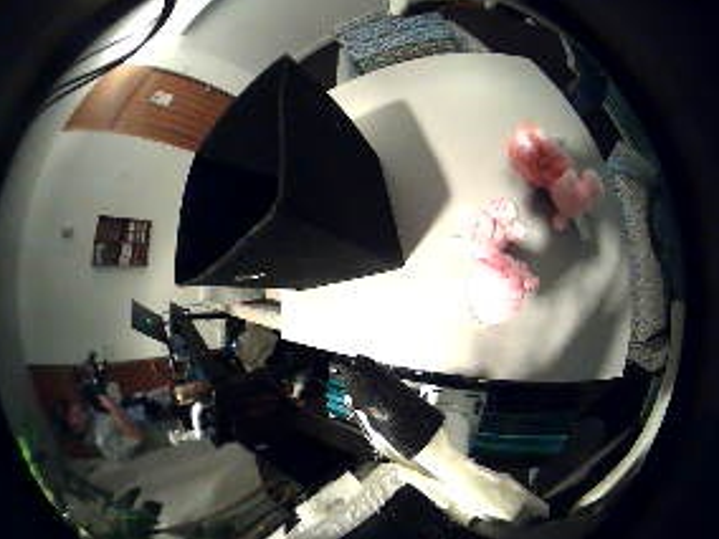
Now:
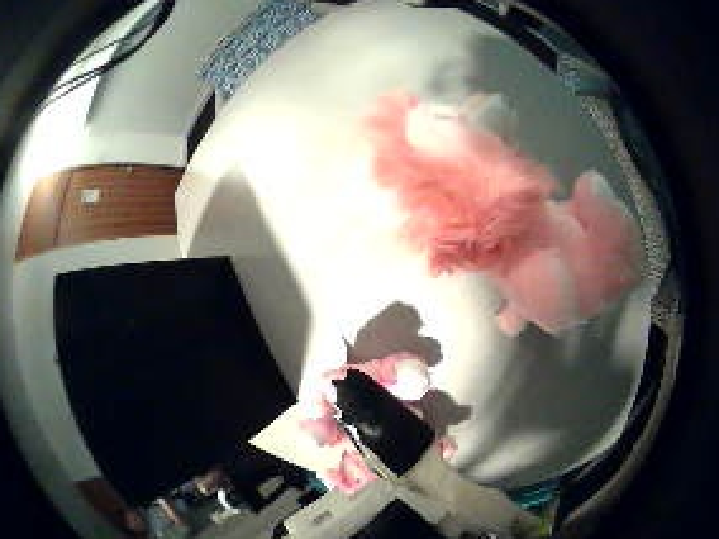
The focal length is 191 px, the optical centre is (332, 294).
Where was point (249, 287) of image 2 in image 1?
[393, 174]
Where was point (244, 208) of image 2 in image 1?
[406, 128]
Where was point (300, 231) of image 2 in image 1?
[455, 152]
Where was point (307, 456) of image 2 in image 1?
[376, 337]
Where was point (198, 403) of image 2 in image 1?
[368, 202]
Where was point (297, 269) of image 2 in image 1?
[448, 170]
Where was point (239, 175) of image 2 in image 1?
[405, 110]
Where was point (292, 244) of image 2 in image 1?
[448, 157]
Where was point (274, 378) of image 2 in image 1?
[397, 237]
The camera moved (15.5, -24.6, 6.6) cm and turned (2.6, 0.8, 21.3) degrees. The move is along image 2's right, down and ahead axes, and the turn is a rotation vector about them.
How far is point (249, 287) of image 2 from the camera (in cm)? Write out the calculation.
Same point in image 1: (393, 174)
Lens distortion: too large to triangulate
Estimated depth ≈ 28.5 cm
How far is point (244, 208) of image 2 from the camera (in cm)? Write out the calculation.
Same point in image 1: (406, 128)
Lens distortion: too large to triangulate
Estimated depth ≈ 26.6 cm
